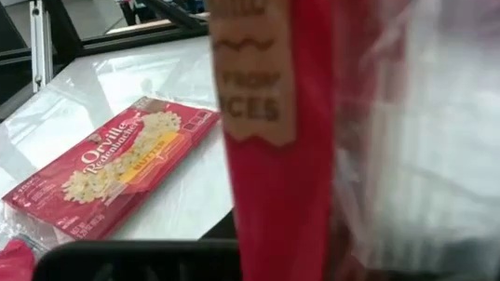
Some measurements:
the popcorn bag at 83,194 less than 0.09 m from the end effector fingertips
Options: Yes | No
No
